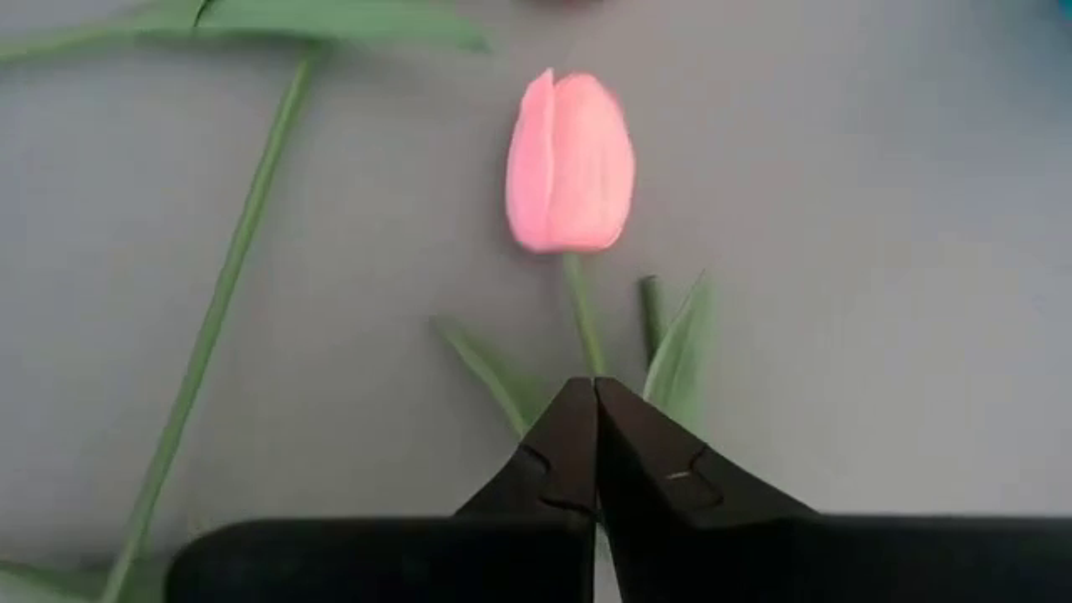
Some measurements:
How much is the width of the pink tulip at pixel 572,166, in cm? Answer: Approximately 3.2 centimetres
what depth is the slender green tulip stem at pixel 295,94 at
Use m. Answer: Approximately 0.147 metres
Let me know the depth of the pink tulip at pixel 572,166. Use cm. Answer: Approximately 13.3 centimetres
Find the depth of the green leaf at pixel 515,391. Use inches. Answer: Approximately 6.0 inches
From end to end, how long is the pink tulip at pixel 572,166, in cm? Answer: Approximately 4.5 centimetres
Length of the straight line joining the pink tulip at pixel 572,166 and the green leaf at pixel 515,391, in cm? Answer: Approximately 6.3 centimetres
